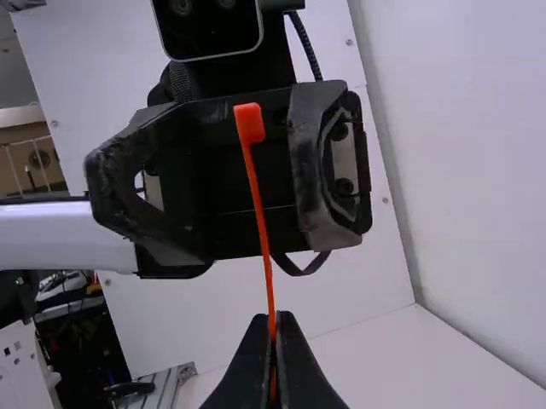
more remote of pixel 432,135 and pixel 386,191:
pixel 386,191
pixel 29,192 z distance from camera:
238.4 cm
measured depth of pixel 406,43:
70.0 cm
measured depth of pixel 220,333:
85.5 cm
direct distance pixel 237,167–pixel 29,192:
283.4 cm
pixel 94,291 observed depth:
165.7 cm
